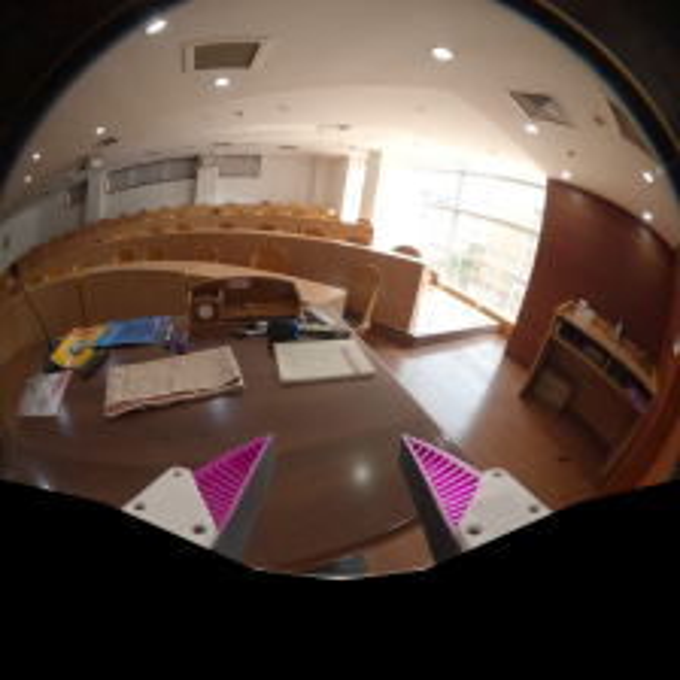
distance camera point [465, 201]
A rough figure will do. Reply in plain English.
That's 4.0 m.

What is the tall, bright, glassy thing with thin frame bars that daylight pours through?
A large window

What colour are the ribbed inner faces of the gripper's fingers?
The ribbed inner faces of the gripper's fingers are magenta.

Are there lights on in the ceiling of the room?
Yes, several round lights are on in the ceiling.

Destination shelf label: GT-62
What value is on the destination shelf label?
GT-62

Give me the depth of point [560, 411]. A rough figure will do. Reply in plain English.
2.2 m, roughly.

